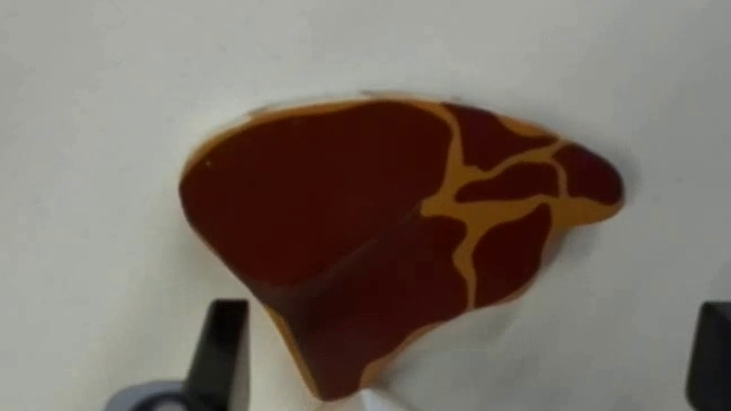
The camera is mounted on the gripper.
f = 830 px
**Do you think the spot at pixel <40, 1> or the spot at pixel <636, 392> is closer to the camera?**
spot at pixel <40, 1>

**How far from the camera would you say the spot at pixel <596, 113> is (centimeters)?**
18.5

**Distance of the spot at pixel <518, 325> relative to the spot at pixel <540, 116> (centimeters)?**
4.9

**Measure the spot at pixel <596, 113> to the spot at pixel <646, 259>, straight line. Give it in centimeters.**
3.7

**How far is the spot at pixel <540, 116> from me, looking through this camera (centimeters)?**
18.4

**The spot at pixel <518, 325> is less than 40 cm from camera, true? Return a boolean.**
true

**Is the spot at pixel <701, 270> less than 43 cm away from where the picture was taken? Return a boolean.**
true

**I'd like the distance from the camera to the spot at pixel <646, 259>. Give it in centimeters.**
19.5

